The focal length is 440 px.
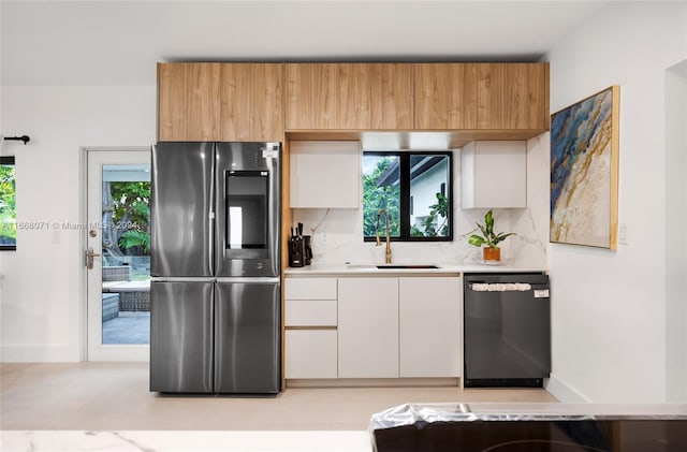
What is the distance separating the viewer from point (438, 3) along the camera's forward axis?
2578 millimetres

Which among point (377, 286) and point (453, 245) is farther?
point (453, 245)

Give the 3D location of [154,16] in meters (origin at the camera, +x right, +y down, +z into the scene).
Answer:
(-1.18, -1.30, 2.74)

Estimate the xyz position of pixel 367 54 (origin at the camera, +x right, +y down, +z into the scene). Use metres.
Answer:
(0.18, -1.29, 3.31)

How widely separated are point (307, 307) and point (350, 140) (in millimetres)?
1409

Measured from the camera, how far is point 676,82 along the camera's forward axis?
2113 millimetres

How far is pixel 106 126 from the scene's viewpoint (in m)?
4.09

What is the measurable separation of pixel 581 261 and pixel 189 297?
2701mm

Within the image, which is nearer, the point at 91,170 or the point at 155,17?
the point at 155,17

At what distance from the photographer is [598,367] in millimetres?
2678

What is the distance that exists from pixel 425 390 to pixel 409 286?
80 centimetres

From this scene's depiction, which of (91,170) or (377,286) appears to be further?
(91,170)

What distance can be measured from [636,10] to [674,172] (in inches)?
35.4

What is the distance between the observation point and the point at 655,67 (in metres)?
2.18

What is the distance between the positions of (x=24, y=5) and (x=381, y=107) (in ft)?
7.67

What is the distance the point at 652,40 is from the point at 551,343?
83.0 inches

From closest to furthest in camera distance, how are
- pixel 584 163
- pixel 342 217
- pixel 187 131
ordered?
pixel 584 163
pixel 187 131
pixel 342 217

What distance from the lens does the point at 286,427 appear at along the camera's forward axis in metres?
2.72

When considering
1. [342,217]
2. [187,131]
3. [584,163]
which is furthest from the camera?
[342,217]

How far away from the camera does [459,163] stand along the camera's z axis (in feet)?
13.1

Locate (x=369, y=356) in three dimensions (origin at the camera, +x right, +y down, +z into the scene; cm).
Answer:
(20, 99, 334)

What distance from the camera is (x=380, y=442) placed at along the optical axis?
761 millimetres

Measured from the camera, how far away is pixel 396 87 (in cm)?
333
